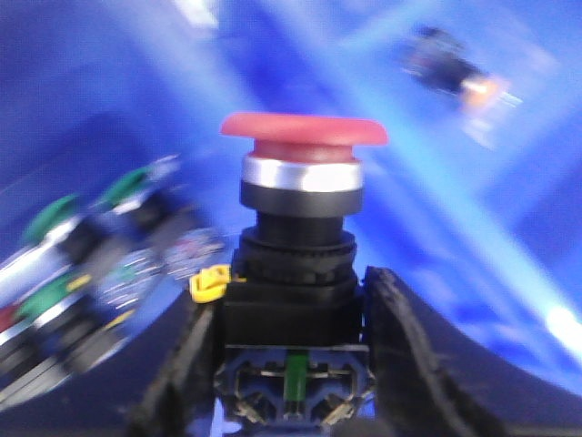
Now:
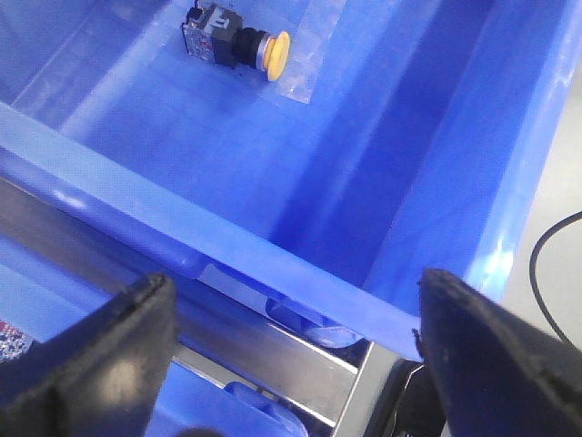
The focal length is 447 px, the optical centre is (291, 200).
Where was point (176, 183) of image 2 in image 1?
hidden
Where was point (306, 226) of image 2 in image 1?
hidden
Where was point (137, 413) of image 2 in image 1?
on the gripper
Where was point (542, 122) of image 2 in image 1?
out of view
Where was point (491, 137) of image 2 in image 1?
out of view
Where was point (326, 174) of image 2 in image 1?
hidden
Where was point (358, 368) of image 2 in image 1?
hidden
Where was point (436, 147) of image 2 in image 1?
out of view
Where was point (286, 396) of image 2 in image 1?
hidden
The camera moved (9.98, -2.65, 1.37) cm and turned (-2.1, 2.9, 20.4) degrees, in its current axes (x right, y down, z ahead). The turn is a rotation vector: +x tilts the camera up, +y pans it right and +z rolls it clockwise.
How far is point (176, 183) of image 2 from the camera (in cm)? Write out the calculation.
Match in image 1: hidden, so can't triangulate
Depth ≈ 32.8 cm
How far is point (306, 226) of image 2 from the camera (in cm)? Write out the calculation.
Match in image 1: hidden, so can't triangulate
Depth ≈ 32.8 cm
